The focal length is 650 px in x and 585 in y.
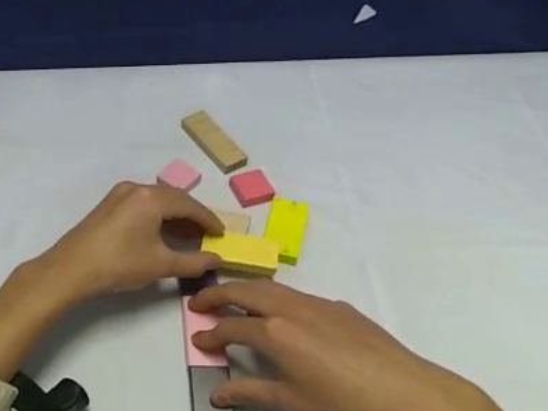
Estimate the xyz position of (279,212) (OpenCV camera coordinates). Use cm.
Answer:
(0.4, 0.7, 60.4)

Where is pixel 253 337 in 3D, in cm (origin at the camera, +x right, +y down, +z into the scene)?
(-1.5, 9.5, 45.7)

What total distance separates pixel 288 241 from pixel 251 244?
4.0 cm

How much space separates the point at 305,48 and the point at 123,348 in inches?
15.84

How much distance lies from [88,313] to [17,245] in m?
0.092

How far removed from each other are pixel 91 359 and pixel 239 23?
396 mm

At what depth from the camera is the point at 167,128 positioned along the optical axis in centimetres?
64.4

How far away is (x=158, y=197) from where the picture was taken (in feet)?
1.578

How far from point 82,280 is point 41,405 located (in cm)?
9.6

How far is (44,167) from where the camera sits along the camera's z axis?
595 millimetres

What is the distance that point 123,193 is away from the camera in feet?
1.574

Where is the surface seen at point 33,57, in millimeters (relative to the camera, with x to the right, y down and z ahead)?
(-251, -176, 663)

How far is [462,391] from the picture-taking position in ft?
1.443

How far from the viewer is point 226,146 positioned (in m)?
0.634

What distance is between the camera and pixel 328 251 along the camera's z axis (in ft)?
1.967

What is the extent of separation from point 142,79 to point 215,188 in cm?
17.4

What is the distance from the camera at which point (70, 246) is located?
18.20 inches

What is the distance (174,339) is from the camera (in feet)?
1.729
